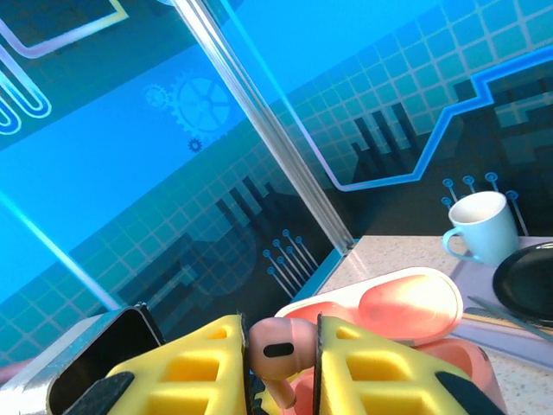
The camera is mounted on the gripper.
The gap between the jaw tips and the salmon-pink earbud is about 1.2 cm.
